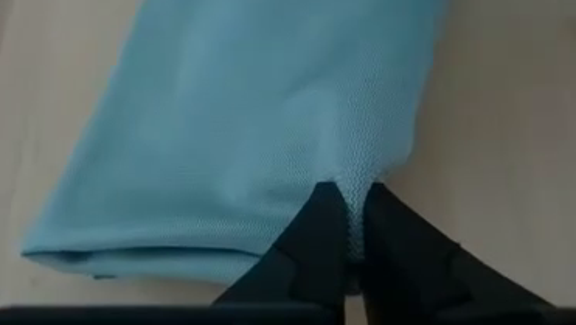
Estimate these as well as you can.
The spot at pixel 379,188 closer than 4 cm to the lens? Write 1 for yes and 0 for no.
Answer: 0
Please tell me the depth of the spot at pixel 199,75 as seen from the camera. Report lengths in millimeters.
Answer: Roughly 163 mm.
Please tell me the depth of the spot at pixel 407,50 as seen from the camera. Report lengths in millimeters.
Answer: Maybe 145 mm.
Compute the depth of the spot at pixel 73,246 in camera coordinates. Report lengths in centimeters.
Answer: It's about 14.8 cm away.
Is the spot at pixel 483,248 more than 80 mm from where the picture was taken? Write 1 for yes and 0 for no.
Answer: 1
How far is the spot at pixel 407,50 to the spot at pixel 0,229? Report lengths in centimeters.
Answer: Roughly 14.0 cm in a straight line.
